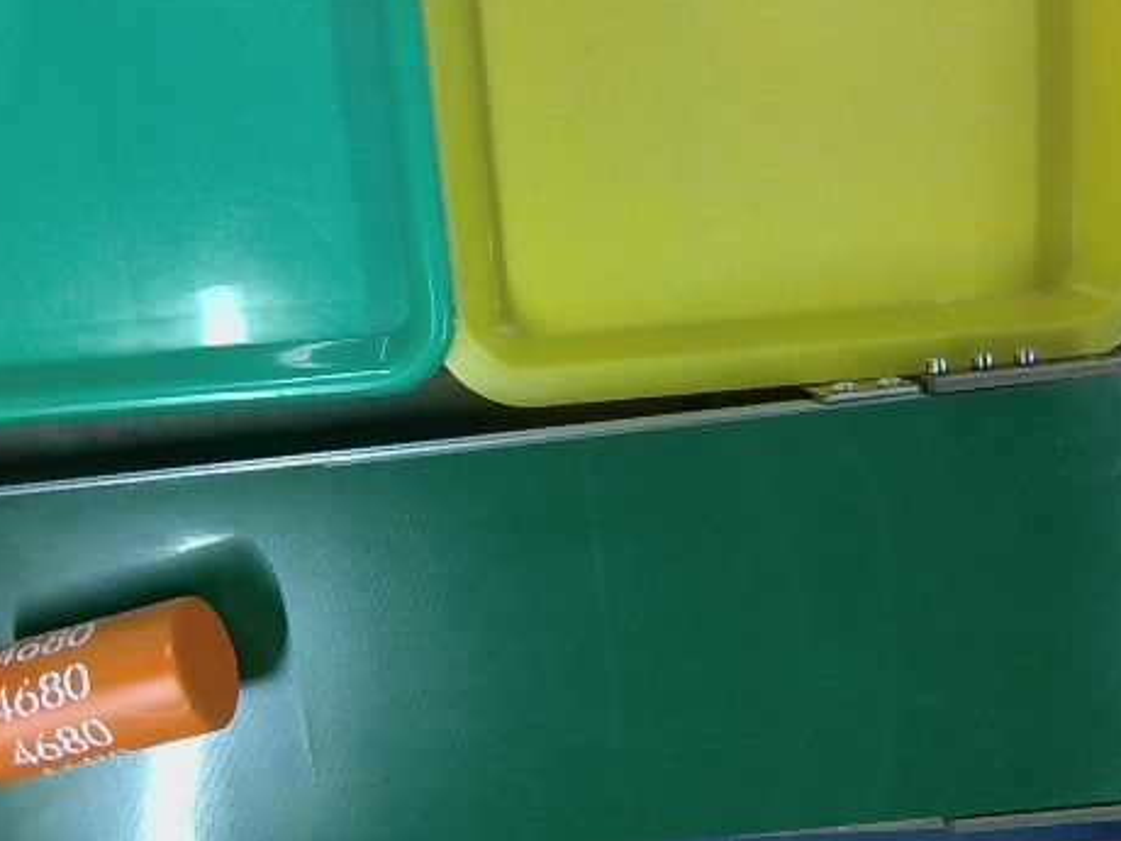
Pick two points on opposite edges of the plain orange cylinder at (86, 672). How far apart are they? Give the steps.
Actual size ~ 4.5 cm
Edges: (74, 625), (108, 755)
Size in pixels = sqrt((108 - 74)**2 + (755 - 625)**2) = 134 px
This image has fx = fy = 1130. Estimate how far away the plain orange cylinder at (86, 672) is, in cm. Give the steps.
Depth = focal length * actual size / size in pixels = 1130 * 4.5 / 134 = 37.9 cm
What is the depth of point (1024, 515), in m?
0.379
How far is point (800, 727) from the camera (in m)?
0.396
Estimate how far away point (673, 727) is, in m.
0.397
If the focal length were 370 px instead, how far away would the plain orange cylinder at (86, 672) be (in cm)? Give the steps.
Depth = focal length * actual size / size in pixels = 370 * 4.5 / 134 = 12.4 cm
